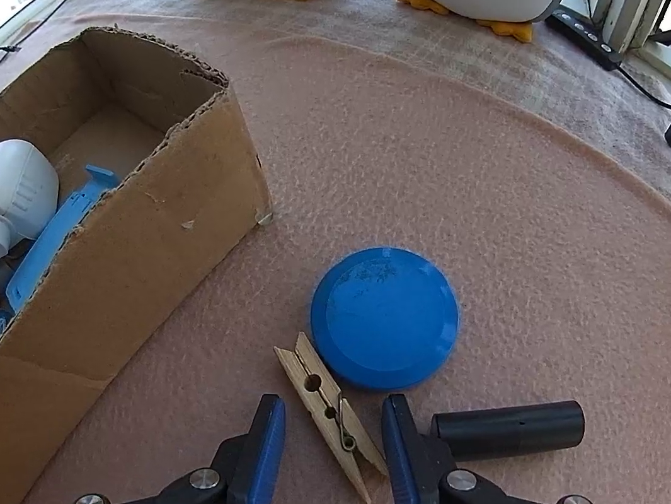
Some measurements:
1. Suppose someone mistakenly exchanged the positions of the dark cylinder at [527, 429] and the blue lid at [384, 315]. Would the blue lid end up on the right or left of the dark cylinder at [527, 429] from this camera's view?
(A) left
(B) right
(B) right
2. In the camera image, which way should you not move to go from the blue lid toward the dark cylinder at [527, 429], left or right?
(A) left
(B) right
(A) left
